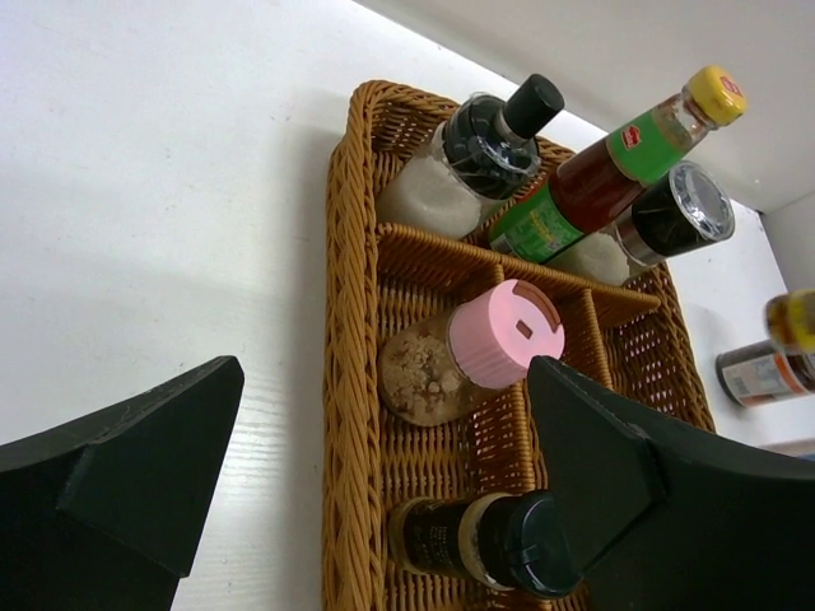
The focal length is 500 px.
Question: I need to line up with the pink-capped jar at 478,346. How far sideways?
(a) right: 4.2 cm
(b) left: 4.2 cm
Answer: a

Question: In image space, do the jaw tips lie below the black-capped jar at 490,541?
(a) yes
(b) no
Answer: b

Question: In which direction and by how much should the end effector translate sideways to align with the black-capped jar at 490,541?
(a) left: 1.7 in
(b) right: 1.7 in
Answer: b

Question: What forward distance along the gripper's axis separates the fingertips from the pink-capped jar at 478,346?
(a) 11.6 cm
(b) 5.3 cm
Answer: b

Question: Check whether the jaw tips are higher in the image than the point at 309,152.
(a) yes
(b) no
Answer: b

